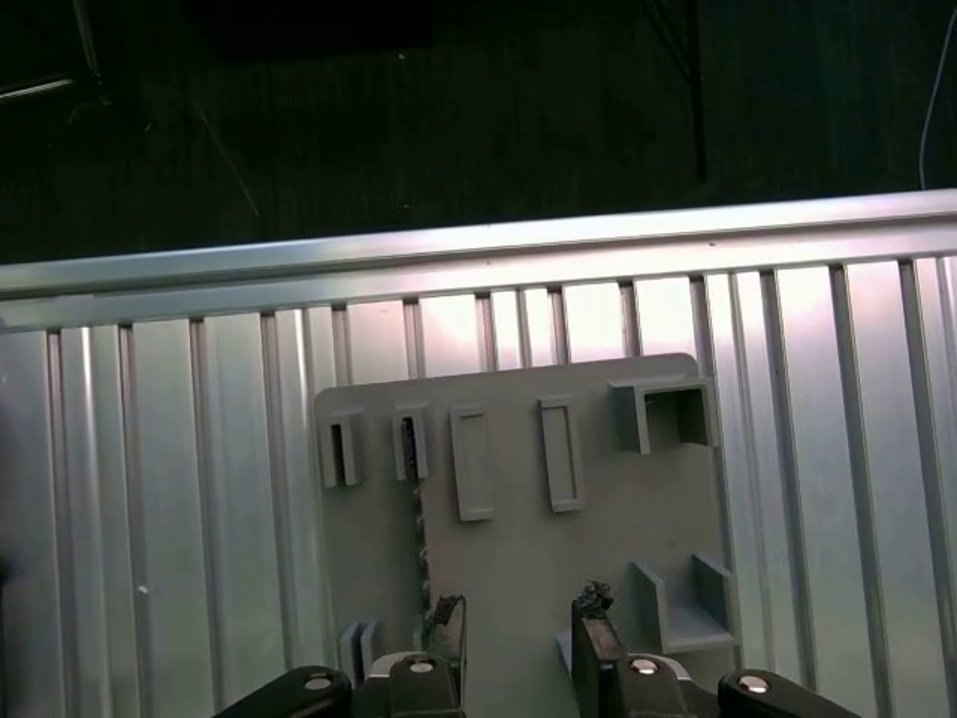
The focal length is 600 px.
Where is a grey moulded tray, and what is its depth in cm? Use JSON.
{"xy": [506, 489], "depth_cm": 31.6}
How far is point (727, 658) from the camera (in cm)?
31.9
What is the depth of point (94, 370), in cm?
32.1
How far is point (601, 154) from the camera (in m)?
1.127
